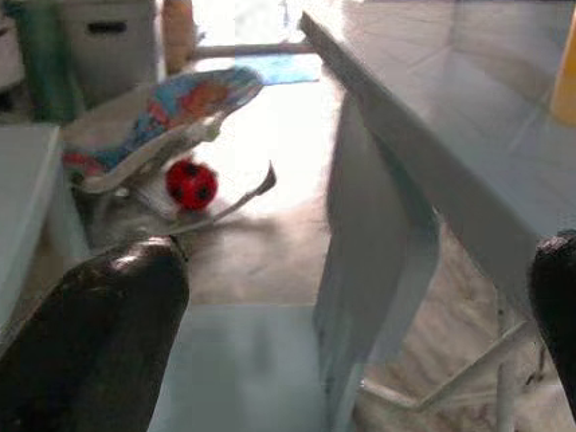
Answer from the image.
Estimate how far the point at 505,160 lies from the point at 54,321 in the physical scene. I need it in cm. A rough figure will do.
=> Somewhere around 28 cm.
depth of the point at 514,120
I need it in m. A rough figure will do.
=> Approximately 0.35 m.
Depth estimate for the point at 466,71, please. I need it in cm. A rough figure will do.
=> Approximately 46 cm.
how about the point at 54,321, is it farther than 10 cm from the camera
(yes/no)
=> No
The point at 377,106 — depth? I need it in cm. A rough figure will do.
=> I'd say 43 cm.
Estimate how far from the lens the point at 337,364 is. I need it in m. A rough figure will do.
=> The point at 337,364 sits about 0.66 m away.
